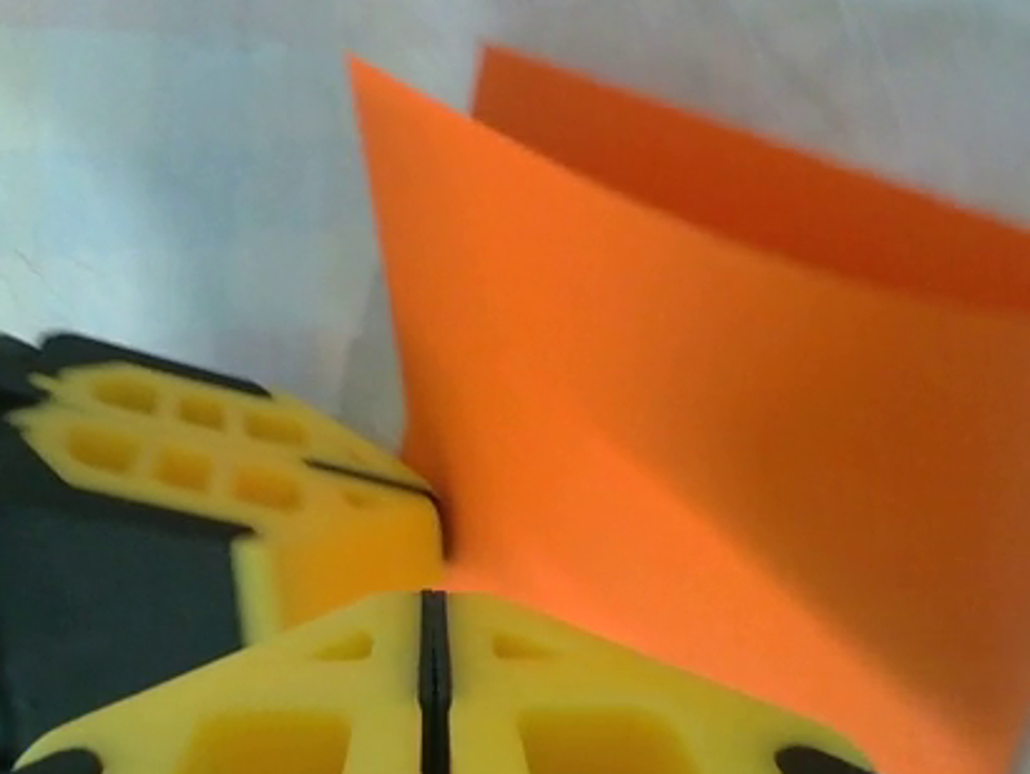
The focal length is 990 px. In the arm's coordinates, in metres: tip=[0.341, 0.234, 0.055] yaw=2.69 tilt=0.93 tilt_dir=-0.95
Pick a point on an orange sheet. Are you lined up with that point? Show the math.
Orange sheet: pixel (775, 418)
Where the gripper would land if it went straight down: (693, 544)
Error right in the image ≈ 0.011 m
Error up in the image ≈ 0.018 m
Image right, in the arm's axes = (cos(yaw), sin(yaw)) = (cos(2.69), sin(2.69)) = (-0.900, 0.436)
Image up, in the arm's axes = (-sin(yaw), cos(yaw)) = (-0.436, -0.900)
Move = error right · image right + error up · image up = 0.011 · (-0.900, 0.436) + 0.018 · (-0.436, -0.900) = (-0.018, -0.011) m
Goal = tip + move = (0.341, 0.234) + (-0.018, -0.011) = (0.323, 0.223) m
Length of the move = √((-0.018)² + (-0.011)²) = 0.021 m
Lined up (within 0.02 m)? 0.021 ≥ 0.02, so no
